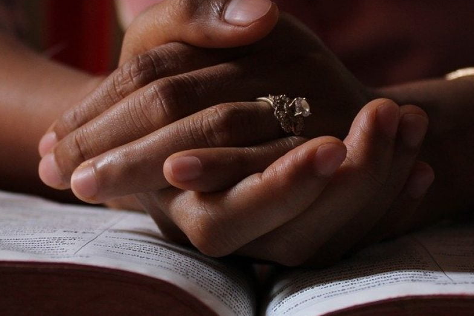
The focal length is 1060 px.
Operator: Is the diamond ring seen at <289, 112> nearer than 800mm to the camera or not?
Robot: Yes.
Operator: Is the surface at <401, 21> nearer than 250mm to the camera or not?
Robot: No.
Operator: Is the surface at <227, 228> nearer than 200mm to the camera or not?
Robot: No.
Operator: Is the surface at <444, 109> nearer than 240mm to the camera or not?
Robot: No.
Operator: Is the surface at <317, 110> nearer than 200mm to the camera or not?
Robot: No.
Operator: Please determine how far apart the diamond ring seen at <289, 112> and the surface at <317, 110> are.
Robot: Somewhere around 1.2cm.
